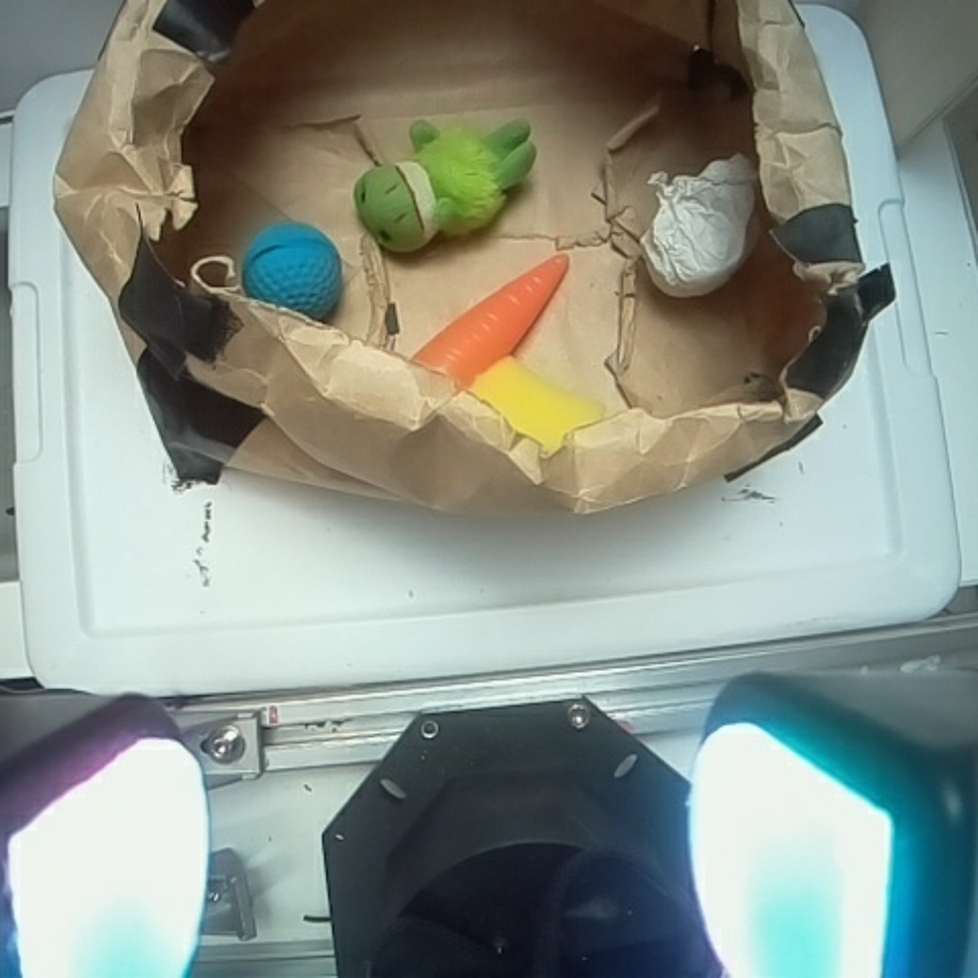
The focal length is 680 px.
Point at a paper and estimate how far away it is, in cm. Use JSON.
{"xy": [699, 227], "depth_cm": 25.4}
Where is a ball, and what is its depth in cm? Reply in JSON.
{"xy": [296, 265], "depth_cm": 27.0}
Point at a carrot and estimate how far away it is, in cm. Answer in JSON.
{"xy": [494, 318], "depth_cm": 29.1}
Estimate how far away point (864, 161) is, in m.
0.31
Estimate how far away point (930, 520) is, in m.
0.30
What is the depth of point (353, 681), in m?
0.29
